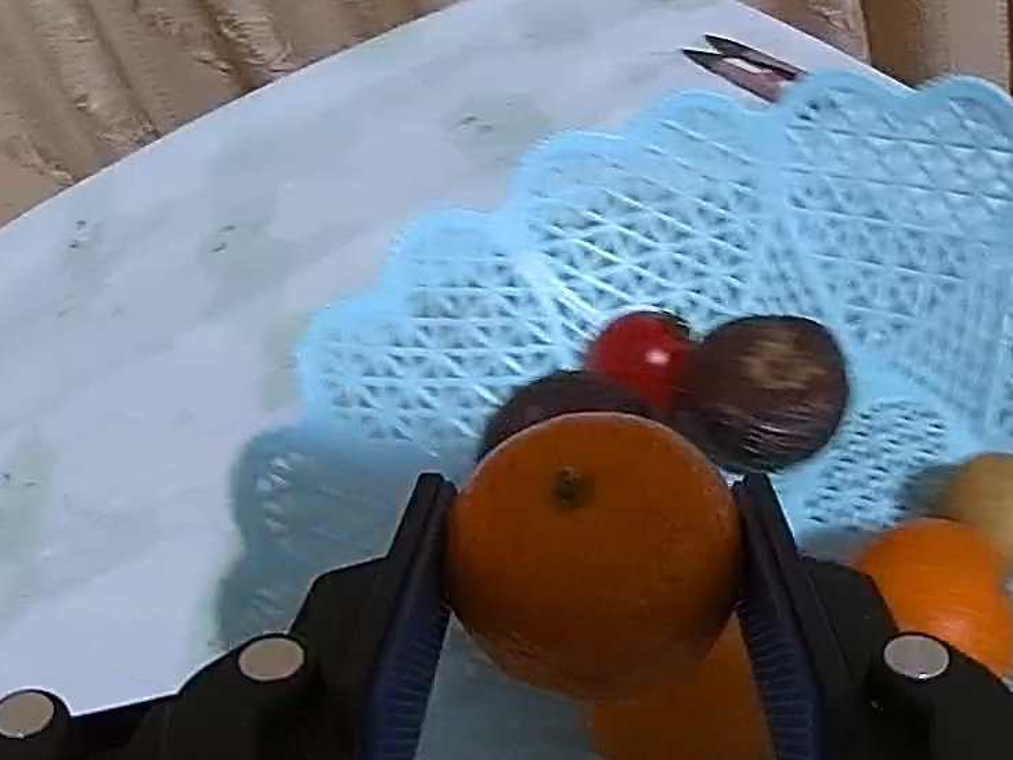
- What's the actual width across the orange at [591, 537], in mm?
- The orange at [591, 537]: about 37 millimeters.
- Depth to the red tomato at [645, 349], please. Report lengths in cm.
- Close to 20.6 centimeters.
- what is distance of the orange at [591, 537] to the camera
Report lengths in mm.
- Close to 98 millimeters.
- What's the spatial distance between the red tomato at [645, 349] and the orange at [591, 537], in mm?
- Approximately 109 millimeters.
